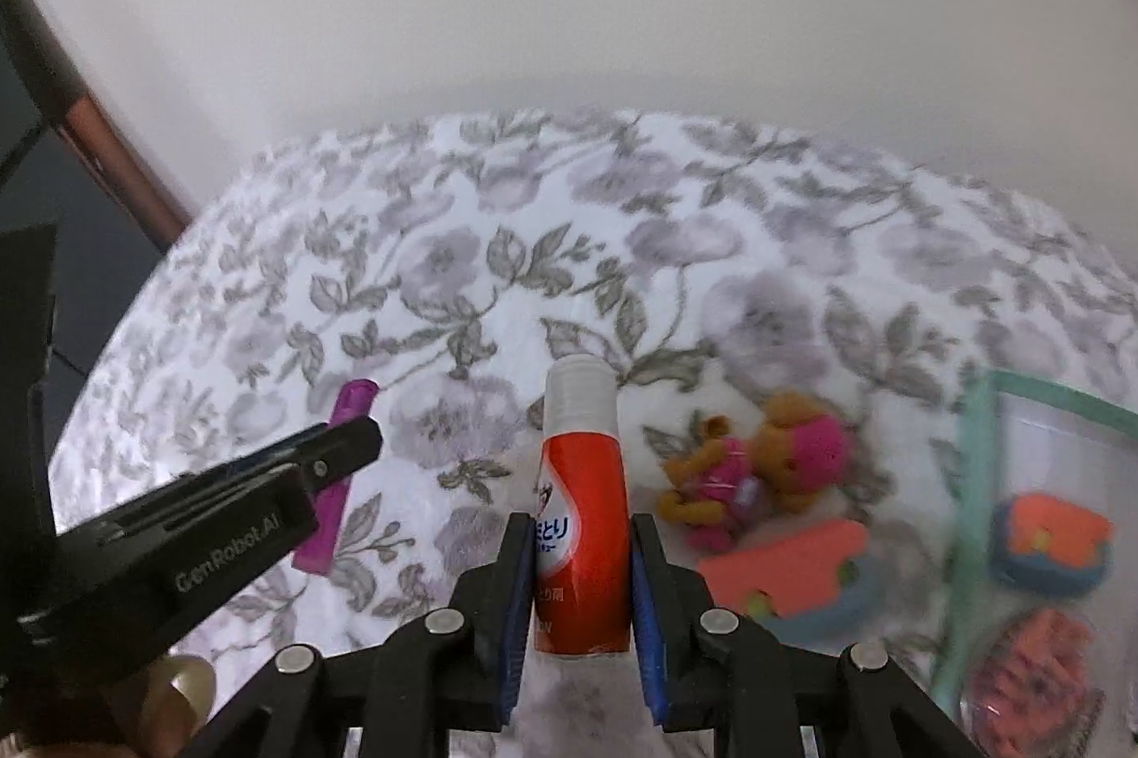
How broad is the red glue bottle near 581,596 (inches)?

0.8

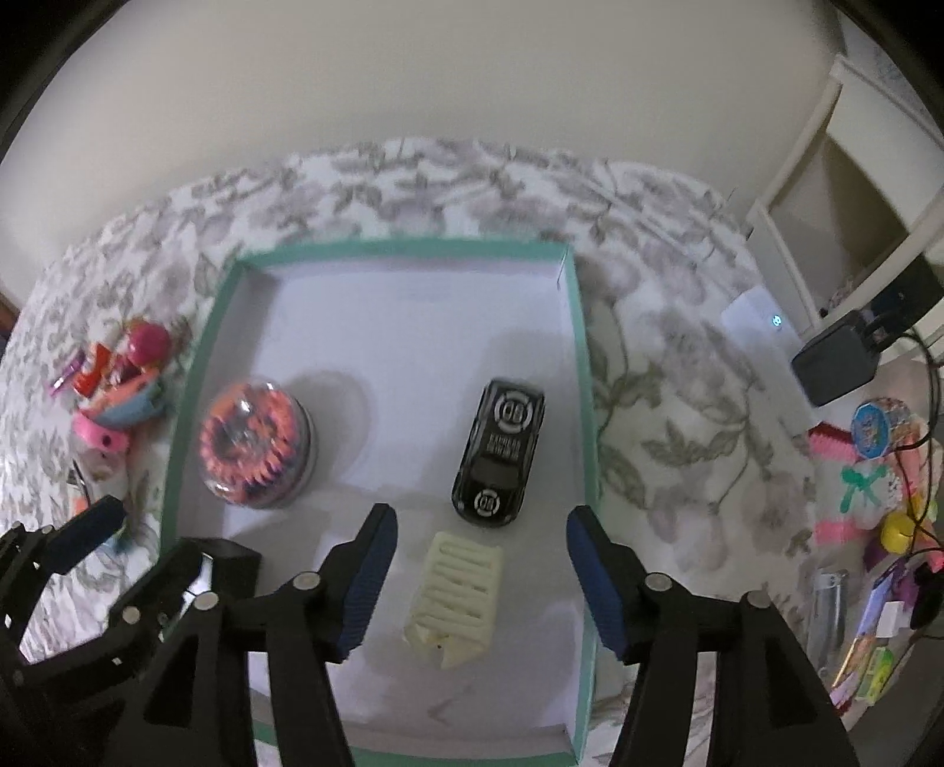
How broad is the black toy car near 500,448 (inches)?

1.2

